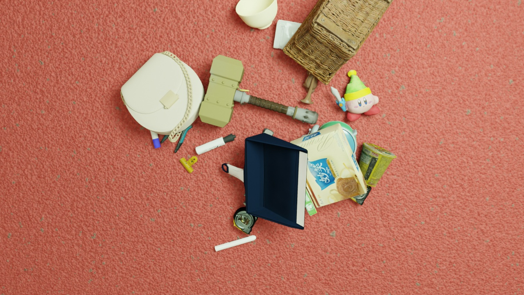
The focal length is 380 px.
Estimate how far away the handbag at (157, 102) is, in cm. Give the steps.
Opposite edges: (192, 68), (138, 123)
True span ≈ 22.0 cm
Span in pixels = √((192 - 138)² + (123 - 68)²) = 77 px
Distance = focal length · true span / span in pixels = 380 · 22.0 / 77 = 108.6 cm
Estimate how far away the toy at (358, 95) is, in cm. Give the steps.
Opposite edges: (347, 73), (379, 111)
True span ≈ 14.6 cm
Span in pixels = √((379 - 347)² + (111 - 73)²) = 50 px
Distance = focal length · true span / span in pixels = 380 · 14.6 / 50 = 111.0 cm
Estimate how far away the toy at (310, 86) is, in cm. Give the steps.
Opposite edges: (311, 73), (304, 103)
True span ≈ 8.9 cm
Span in pixels = √((311 - 304)² + (103 - 73)²) = 31 px
Distance = focal length · true span / span in pixels = 380 · 8.9 / 31 = 109.1 cm
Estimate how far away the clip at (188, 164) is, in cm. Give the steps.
Opposite edges: (179, 160), (197, 160)
True span ≈ 5.4 cm
Span in pixels = 197 - 179 = 18 px
Distance = focal length · true span / span in pixels = 380 · 5.4 / 18 = 114.0 cm
